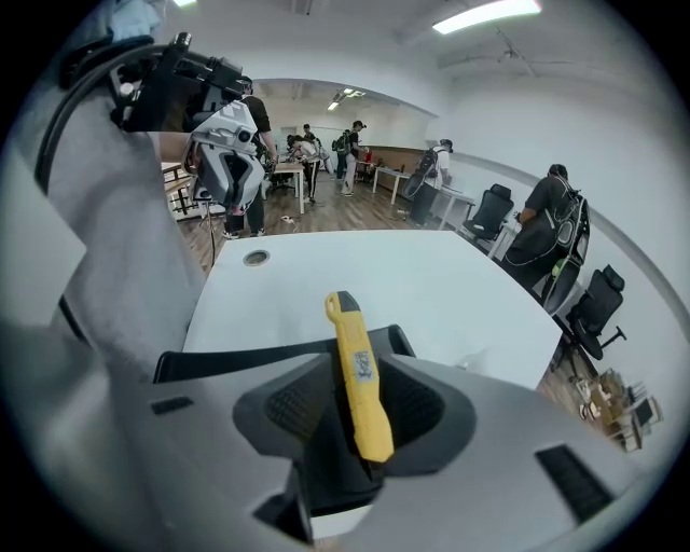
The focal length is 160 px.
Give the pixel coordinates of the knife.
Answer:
(359,371)

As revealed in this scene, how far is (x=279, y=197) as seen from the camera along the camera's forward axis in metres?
3.04

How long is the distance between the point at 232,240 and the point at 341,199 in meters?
3.12

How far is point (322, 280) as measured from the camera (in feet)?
1.08

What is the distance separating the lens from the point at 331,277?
0.34 metres

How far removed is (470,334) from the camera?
0.27 meters

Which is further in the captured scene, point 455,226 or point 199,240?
point 455,226

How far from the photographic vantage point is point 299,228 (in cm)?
208.6

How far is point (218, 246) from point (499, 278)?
238.6cm

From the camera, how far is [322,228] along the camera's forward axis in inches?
83.75

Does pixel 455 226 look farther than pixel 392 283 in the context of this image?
Yes

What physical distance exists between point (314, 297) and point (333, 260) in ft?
0.40

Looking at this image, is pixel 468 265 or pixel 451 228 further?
pixel 451 228

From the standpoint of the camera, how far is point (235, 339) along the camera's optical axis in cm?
21.1

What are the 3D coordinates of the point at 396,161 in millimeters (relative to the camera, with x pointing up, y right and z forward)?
(2783, 1163, 3469)

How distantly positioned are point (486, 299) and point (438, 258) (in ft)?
0.60

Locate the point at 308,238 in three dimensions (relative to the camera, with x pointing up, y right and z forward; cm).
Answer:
(9.8, -11.3, 44.4)

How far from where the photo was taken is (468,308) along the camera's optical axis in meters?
0.32
